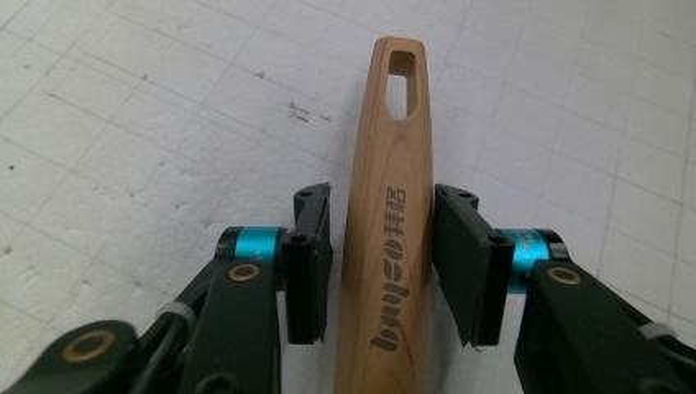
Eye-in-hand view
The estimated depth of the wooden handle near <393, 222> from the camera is 3.3 inches.
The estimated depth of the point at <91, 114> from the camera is 4.8 inches.
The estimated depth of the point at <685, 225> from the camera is 4.8 inches.
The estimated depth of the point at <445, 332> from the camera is 4.2 inches.
